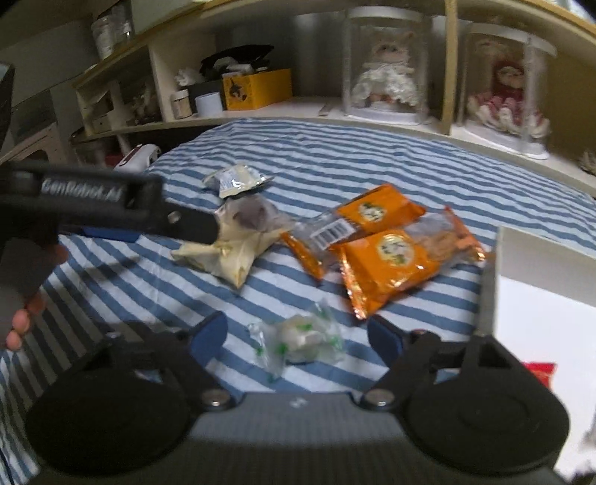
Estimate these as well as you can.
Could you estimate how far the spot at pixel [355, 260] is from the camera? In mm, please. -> Approx. 196 mm.
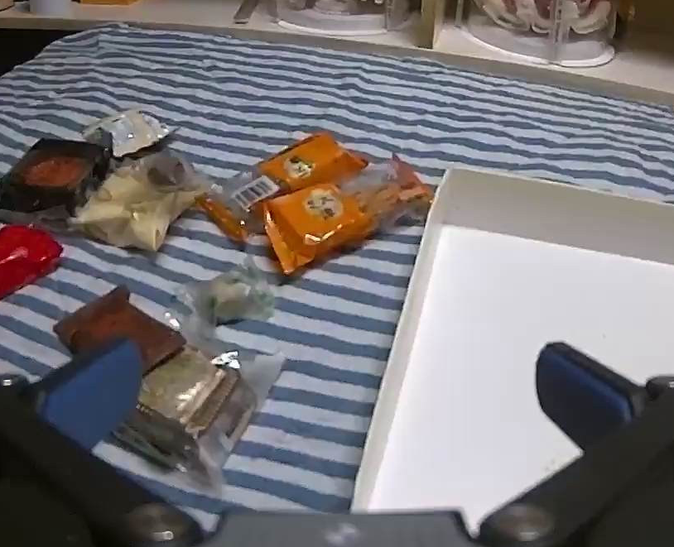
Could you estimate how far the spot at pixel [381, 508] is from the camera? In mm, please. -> Approx. 299 mm.
